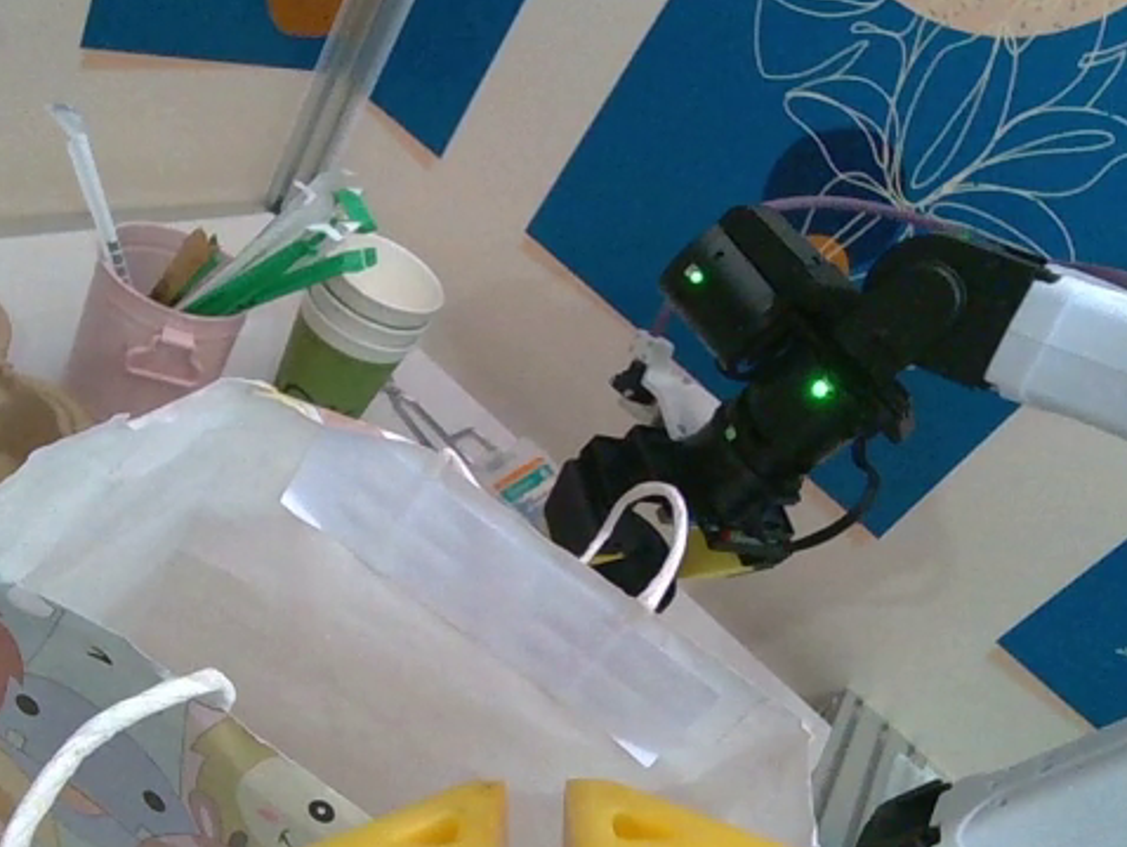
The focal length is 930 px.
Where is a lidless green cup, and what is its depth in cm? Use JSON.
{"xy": [364, 319], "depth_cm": 60.2}
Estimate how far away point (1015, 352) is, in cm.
39.1
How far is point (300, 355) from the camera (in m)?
0.639
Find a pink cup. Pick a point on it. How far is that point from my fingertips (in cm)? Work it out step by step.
Where the fingertips would meet: at (535, 827), depth ≈ 9.4 cm
Pink cup: at (145, 352), depth ≈ 53.5 cm
Forward = object depth − fingertip depth = 53.5 − 9.4 = 44.1 cm
Right of the fingertips ≈ -21.9 cm
Down from the fingertips ≈ -11.0 cm
Straight-line distance = √(forward² + right² + down²) = √(44.1² + (-21.9)² + (-11.0)²) = 50.5 cm
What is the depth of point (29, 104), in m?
0.667
